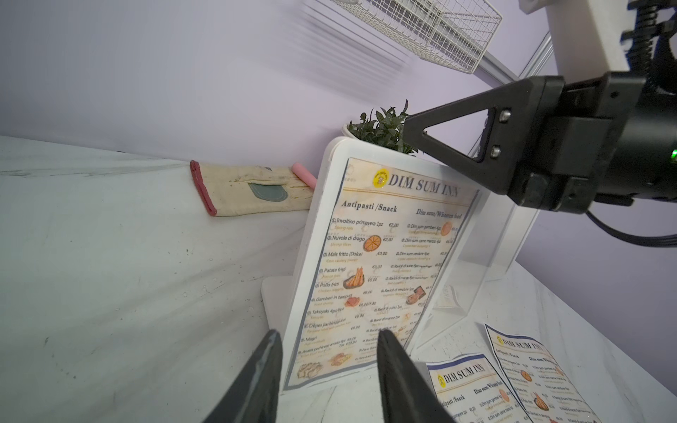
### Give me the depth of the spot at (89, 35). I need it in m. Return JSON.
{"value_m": 0.335}

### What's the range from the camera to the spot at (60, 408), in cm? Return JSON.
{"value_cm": 16.2}

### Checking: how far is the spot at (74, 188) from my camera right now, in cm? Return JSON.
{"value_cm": 30.6}

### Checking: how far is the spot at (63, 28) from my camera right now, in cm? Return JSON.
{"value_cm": 32.1}

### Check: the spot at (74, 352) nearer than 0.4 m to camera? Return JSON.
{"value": true}

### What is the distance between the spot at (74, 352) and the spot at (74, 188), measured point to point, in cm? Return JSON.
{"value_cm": 22.0}

